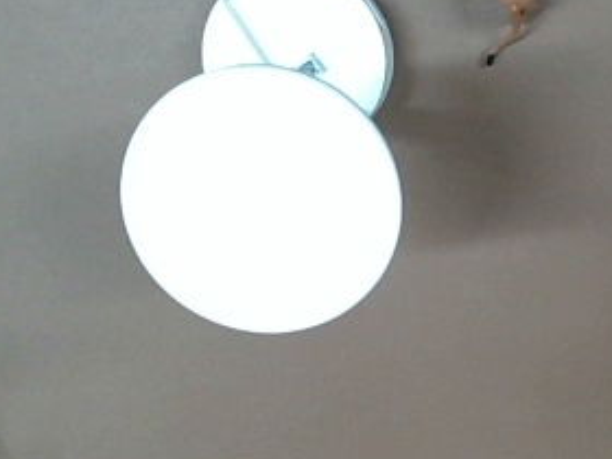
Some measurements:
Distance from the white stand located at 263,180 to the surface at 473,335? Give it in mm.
Looks like 296 mm.

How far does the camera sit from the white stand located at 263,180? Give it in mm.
It's about 365 mm away.

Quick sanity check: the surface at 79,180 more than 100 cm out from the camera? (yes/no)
No.

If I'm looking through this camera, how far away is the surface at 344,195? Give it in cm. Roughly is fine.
The camera is 36 cm from the surface at 344,195.

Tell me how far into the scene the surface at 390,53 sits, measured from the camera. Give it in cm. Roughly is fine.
55 cm from the camera.

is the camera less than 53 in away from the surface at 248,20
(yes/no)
Yes.

